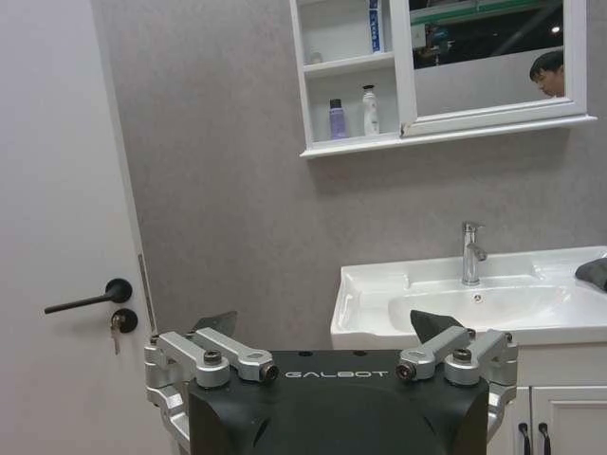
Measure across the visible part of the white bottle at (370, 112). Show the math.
Real size ≈ 10.2 cm
Endpoints: (369, 85), (372, 134)
Apparent size = √((372 − 369)² + (134 − 85)²) = 49 px
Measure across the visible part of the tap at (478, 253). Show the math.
Real size ≈ 4.9 cm
Endpoints: (463, 253), (487, 253)
Apparent size = 487 − 463 = 24 px
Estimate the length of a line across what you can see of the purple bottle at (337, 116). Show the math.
Real size ≈ 8.3 cm
Endpoints: (336, 98), (339, 138)
Apparent size = √((339 − 336)² + (138 − 98)²) = 40 px
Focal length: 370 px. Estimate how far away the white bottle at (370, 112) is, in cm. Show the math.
Depth = focal length × real size / apparent size = 370 × 10.2 / 49 = 77.0 cm
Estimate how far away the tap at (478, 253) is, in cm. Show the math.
Depth = focal length × real size / apparent size = 370 × 4.9 / 24 = 75.5 cm
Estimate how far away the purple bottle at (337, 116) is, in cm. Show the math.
Depth = focal length × real size / apparent size = 370 × 8.3 / 40 = 76.8 cm
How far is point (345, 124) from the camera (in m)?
0.808
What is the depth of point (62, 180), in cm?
52.5
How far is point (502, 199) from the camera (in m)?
0.813
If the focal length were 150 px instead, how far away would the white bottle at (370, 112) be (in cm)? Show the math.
Depth = focal length × real size / apparent size = 150 × 10.2 / 49 = 31.2 cm
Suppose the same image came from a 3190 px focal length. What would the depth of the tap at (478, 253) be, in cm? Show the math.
Depth = focal length × real size / apparent size = 3190 × 4.9 / 24 = 651.3 cm
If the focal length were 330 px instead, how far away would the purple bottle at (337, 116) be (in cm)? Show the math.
Depth = focal length × real size / apparent size = 330 × 8.3 / 40 = 68.5 cm
